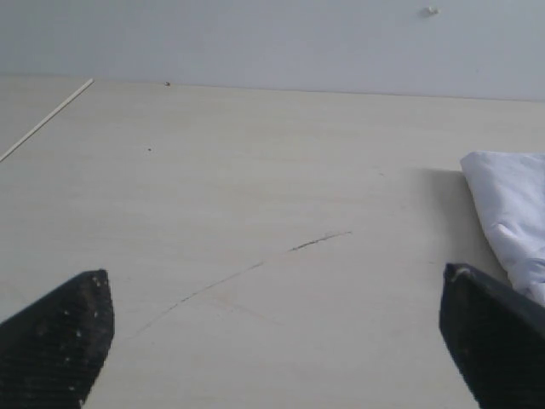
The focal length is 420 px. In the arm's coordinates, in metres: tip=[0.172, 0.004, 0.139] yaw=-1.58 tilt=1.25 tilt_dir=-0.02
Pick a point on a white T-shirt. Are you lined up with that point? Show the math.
White T-shirt: pixel (515, 214)
Spot straight below the gripper: below the picture
Offset right in the picture ≈ 0.221 m
Offset up in the picture ≈ 0.205 m
Picture right, in the arm's axes = (cos(yaw), sin(yaw)) = (cos(-1.58), sin(-1.58)) = (-0.009, -1.000)
Picture up, in the arm's axes = (-sin(yaw), cos(yaw)) = (1.000, -0.009)
Move = offset right × picture right + offset up × picture up = 0.221 × (-0.009, -1.000) + 0.205 × (1.000, -0.009) = (0.203, -0.223) m
New position = tip + move = (0.172, 0.004) + (0.203, -0.223) = (0.375, -0.219) m
Distance to move = √(0.203² + (-0.223)²) = 0.302 m
Lined up (within 0.02 m)? 0.302 ≥ 0.02, so no
